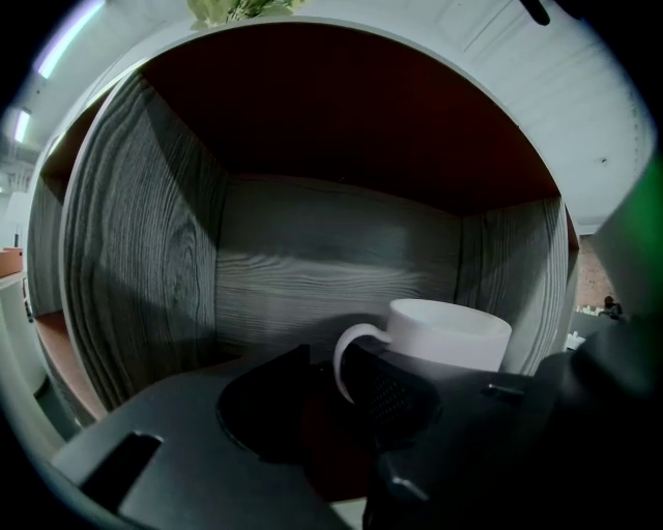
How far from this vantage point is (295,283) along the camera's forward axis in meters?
0.16

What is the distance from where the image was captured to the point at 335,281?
16.2 cm

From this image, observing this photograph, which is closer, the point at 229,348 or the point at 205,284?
the point at 205,284

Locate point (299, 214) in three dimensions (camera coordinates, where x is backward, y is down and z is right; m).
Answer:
(-0.153, -0.052, -0.032)

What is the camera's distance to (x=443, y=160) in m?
0.09

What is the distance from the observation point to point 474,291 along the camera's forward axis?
0.15m

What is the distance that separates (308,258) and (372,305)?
88 mm

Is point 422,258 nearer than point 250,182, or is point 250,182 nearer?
point 250,182

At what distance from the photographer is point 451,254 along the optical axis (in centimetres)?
17.9

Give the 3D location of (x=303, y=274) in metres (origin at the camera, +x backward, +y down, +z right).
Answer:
(-0.157, 0.009, -0.029)

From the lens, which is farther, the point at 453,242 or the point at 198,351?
the point at 453,242

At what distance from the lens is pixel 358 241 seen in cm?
16.3

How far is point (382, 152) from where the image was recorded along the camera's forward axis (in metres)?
0.10

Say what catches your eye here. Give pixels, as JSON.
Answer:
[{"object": "cup", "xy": [449, 333]}]

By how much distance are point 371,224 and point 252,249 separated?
0.13 metres

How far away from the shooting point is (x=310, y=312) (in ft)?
0.53

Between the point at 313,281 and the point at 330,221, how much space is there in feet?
0.21

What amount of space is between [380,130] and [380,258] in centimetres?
12.0
